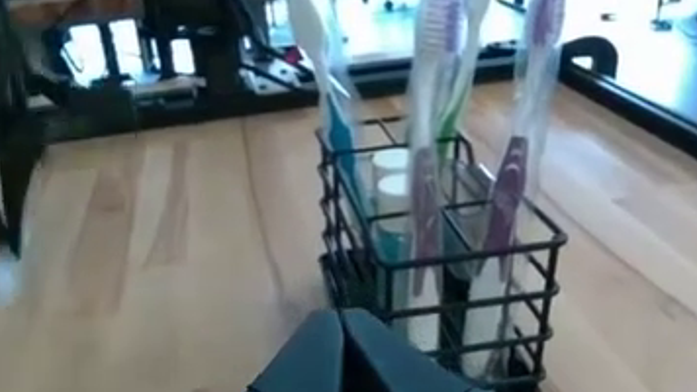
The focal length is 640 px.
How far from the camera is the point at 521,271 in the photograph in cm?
26.3

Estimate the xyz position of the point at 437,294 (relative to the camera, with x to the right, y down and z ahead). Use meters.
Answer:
(0.035, 0.040, 0.260)

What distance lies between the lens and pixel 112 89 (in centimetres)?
39.8

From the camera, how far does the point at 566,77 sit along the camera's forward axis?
2.322 ft

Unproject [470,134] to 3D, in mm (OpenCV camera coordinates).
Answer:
(110, -56, 601)

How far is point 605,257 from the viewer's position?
414mm

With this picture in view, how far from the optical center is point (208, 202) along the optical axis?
0.51 m

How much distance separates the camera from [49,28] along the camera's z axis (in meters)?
1.50

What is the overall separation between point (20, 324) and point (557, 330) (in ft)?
1.04

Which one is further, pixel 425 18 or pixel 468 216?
pixel 468 216

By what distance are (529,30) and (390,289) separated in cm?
10.9

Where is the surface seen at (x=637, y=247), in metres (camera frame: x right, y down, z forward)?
(0.184, 0.034, 0.423)

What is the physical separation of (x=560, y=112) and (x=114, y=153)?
1.428 ft

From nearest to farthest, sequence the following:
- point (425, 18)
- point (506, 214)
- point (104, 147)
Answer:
point (425, 18), point (506, 214), point (104, 147)

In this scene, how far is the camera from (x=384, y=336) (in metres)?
0.09

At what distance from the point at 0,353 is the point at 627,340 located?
351mm

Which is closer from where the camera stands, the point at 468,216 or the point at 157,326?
the point at 468,216

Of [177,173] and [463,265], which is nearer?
[463,265]

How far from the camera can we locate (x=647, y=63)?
324.8 centimetres

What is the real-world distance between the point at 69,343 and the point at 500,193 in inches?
10.17

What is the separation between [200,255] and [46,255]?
118 mm

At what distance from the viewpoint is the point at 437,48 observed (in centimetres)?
24.2

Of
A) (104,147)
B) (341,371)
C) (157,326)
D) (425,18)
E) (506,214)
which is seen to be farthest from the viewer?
(104,147)
